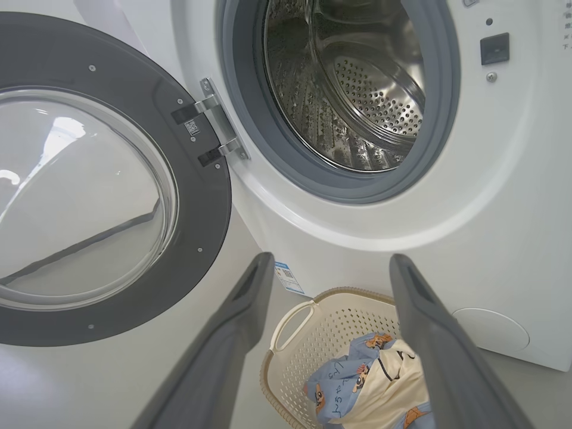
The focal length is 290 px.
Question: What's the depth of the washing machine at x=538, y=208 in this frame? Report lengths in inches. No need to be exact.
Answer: 11 inches

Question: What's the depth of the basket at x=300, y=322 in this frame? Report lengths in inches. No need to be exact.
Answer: 21 inches

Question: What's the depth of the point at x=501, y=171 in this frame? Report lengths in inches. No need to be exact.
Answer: 11 inches

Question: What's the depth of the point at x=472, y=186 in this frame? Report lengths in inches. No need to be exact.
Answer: 13 inches

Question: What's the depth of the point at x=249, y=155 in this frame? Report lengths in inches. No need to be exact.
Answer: 22 inches

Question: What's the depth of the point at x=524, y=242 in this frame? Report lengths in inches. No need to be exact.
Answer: 12 inches

